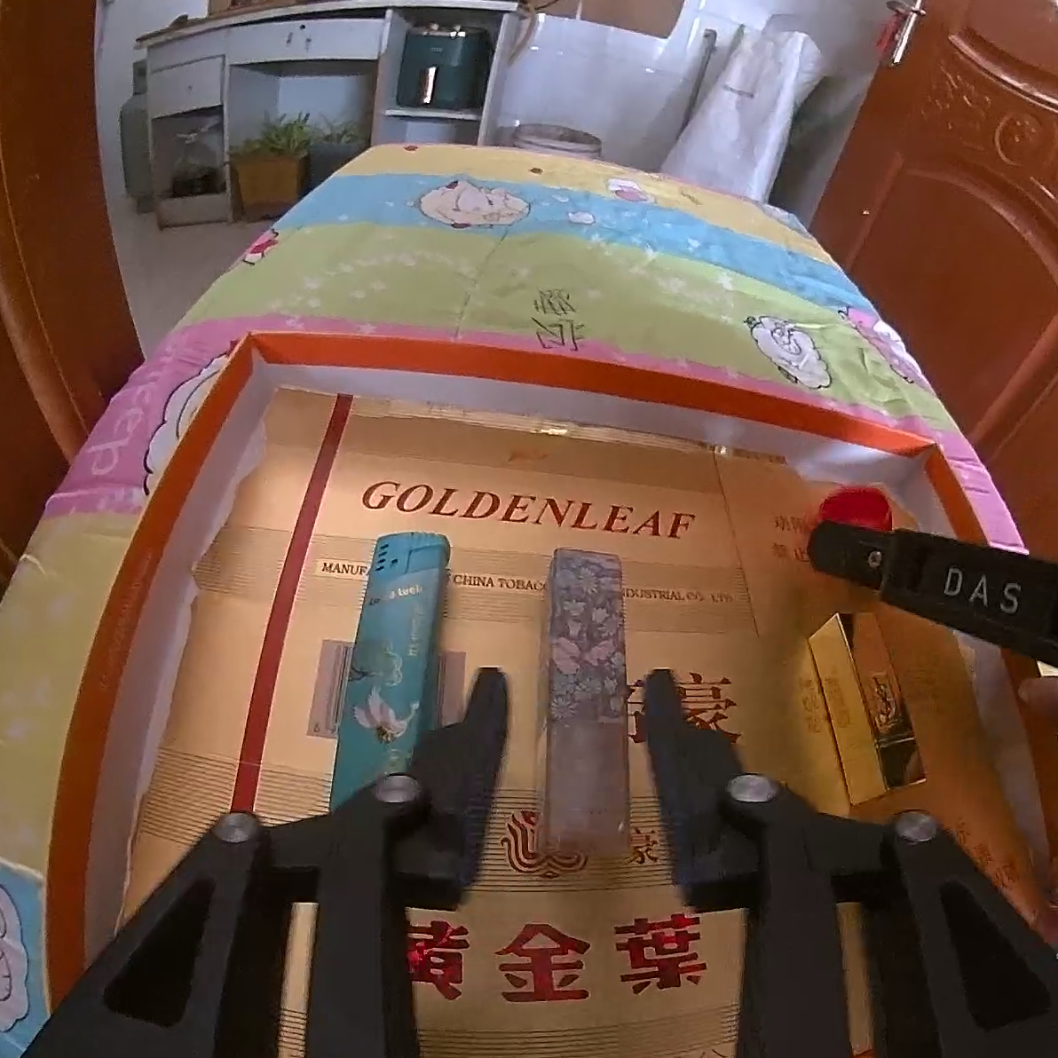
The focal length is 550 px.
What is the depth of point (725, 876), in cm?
6.3
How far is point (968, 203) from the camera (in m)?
0.51
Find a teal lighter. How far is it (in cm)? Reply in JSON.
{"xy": [392, 663], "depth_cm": 12.7}
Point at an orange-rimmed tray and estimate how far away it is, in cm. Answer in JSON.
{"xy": [590, 372], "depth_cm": 19.1}
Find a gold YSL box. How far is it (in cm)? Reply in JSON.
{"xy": [865, 707], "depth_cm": 14.1}
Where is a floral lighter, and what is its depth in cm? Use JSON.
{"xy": [586, 690], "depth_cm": 12.7}
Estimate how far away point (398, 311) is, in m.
0.24
